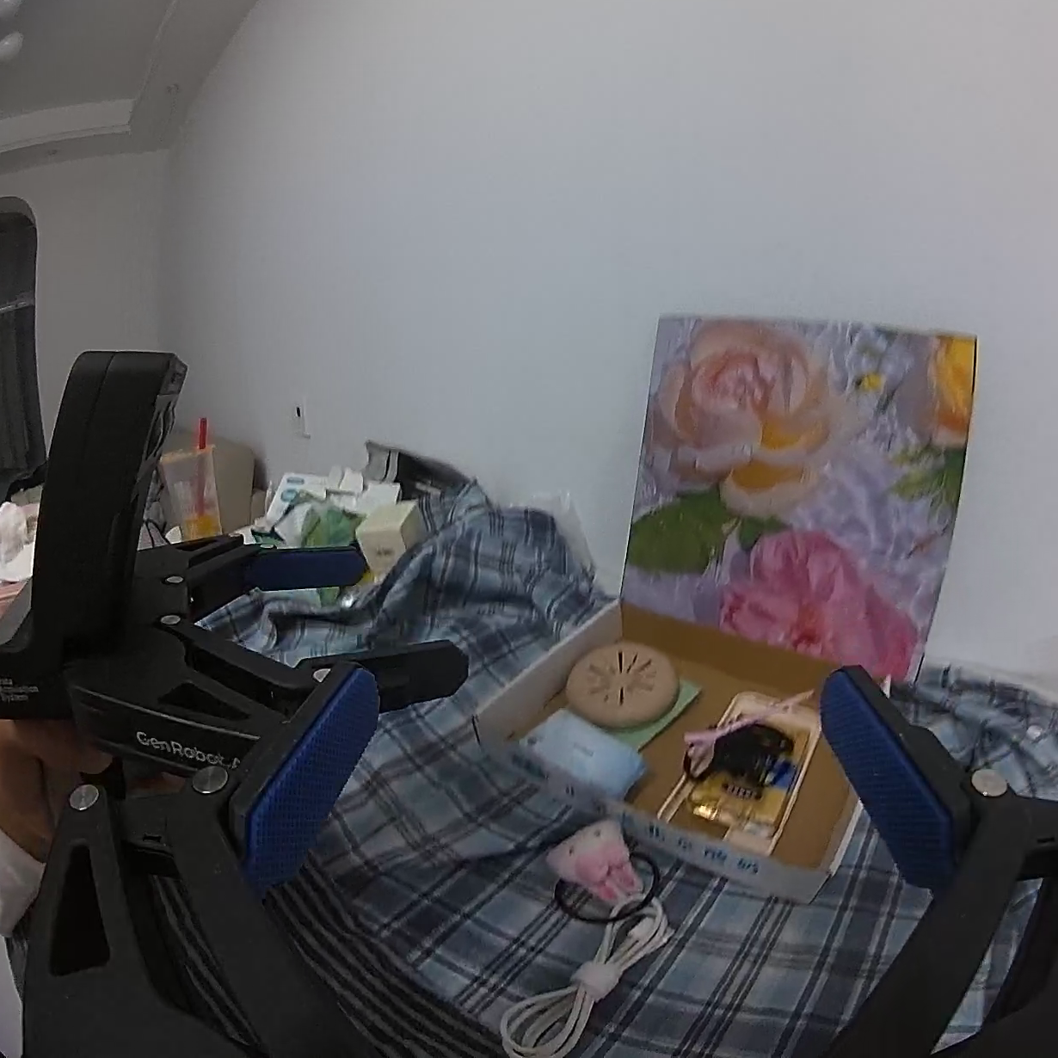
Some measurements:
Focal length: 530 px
How wide is the round tan slotted disc @ <623, 683> where the fingers would close on it? Measure in cm. 8.1 cm.
The rose-print board @ <804, 450> to the blue plaid cloth @ <432, 845>, how far? Measure in cm. 39.2 cm.
Which of the blue plaid cloth @ <432, 845> and the rose-print board @ <804, 450> is at the front, depth-wise? The blue plaid cloth.
